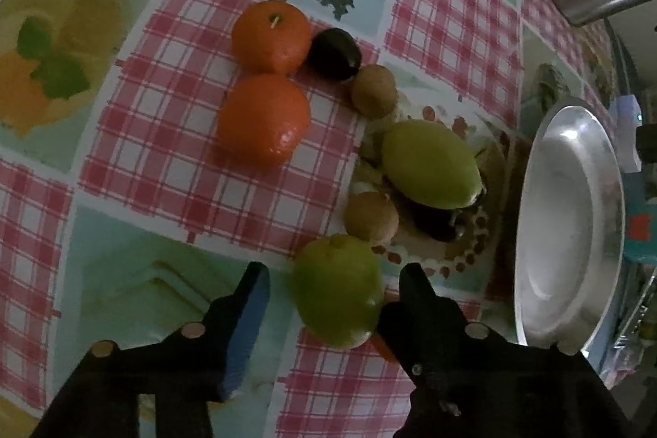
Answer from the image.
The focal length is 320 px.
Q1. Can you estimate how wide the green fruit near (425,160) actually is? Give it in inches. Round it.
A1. 2 inches.

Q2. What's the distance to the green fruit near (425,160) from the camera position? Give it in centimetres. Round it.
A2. 14 centimetres.

